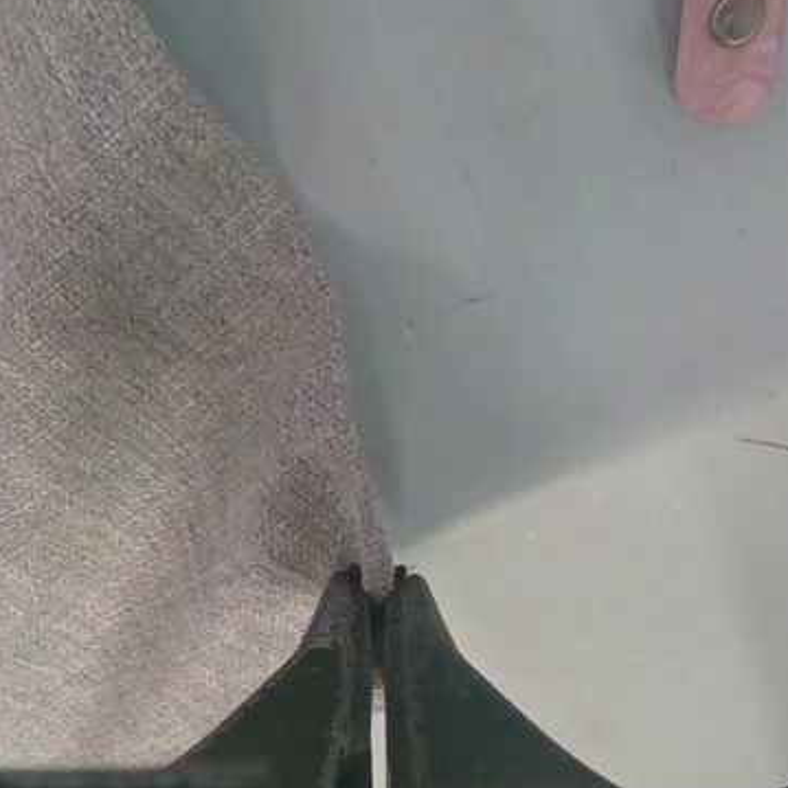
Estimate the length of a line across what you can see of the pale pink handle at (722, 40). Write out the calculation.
Physical size ≈ 1.2 cm
Edges: (678, 35), (781, 48)
Size in the image = sqrt((781 - 678)^2 + (48 - 35)^2) = 104 px
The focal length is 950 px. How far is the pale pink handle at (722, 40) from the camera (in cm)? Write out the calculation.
Depth = focal length * physical size / size in the image = 950 * 1.2 / 104 = 11.0 cm
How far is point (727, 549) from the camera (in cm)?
15.7
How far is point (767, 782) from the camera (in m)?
0.187
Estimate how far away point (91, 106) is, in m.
0.118
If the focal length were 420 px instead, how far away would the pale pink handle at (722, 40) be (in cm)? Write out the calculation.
Depth = focal length * physical size / size in the image = 420 * 1.2 / 104 = 4.8 cm
